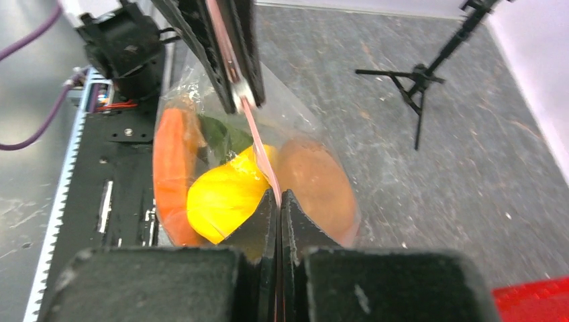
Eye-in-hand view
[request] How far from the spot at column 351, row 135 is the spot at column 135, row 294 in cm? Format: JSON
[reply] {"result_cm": 48.9}
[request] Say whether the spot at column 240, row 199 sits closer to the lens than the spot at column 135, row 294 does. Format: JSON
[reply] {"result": false}
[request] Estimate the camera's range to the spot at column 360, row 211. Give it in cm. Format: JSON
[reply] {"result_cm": 44.0}
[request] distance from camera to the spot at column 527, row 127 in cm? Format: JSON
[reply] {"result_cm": 56.8}
